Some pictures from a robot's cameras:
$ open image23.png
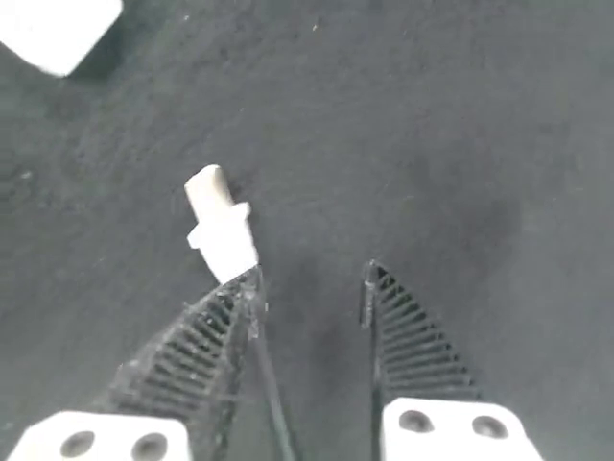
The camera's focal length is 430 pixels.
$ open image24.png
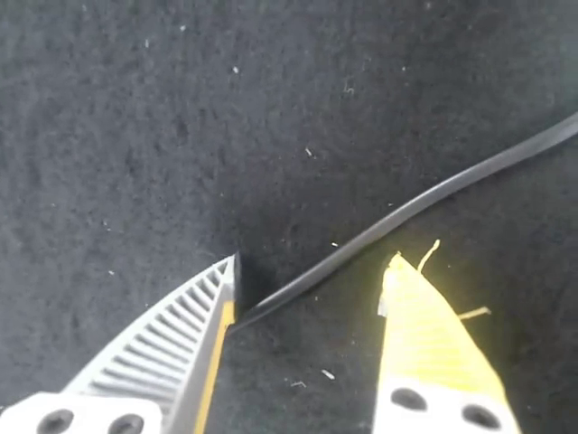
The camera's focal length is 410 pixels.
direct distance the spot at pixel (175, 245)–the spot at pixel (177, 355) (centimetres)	4.2
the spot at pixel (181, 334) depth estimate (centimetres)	9.1
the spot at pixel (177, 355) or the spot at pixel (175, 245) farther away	spot at pixel (175, 245)
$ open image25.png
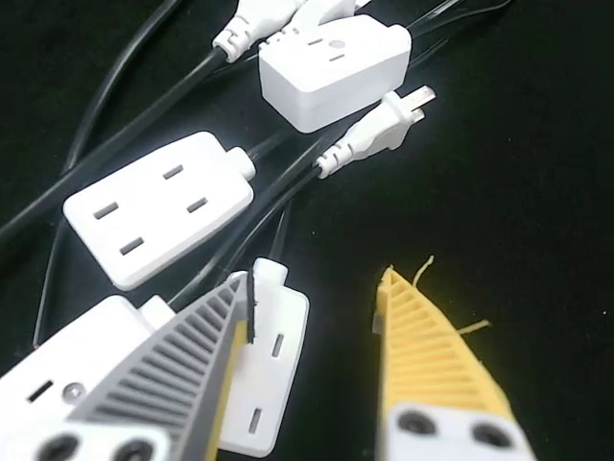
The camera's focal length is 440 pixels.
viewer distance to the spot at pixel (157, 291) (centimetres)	14.0
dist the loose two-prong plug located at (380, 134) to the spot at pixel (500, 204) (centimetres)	7.3
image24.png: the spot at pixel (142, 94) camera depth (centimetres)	11.7
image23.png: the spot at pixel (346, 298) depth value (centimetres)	16.6
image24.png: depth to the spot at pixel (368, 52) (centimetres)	11.7
